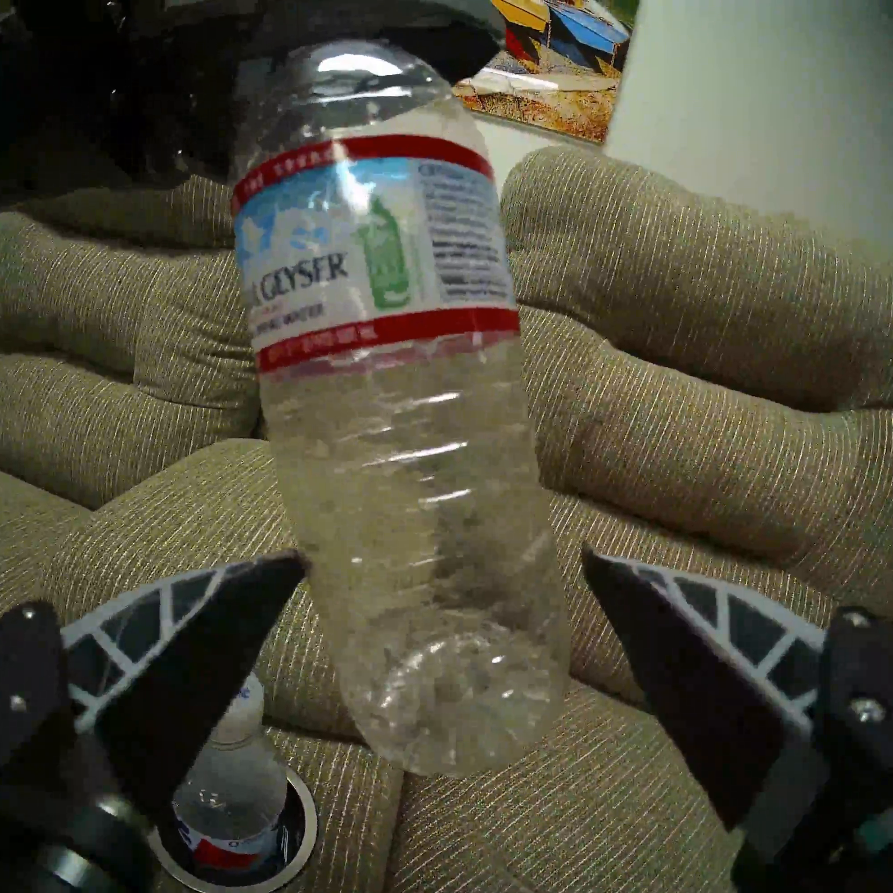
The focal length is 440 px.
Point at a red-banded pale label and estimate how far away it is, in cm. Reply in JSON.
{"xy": [370, 240], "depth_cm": 7.9}
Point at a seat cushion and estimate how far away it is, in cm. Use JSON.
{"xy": [602, 810], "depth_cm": 33.4}
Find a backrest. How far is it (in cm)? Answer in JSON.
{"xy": [102, 361], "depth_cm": 59.3}
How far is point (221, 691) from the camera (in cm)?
7.7
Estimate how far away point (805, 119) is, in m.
0.773
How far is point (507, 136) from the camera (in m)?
0.859
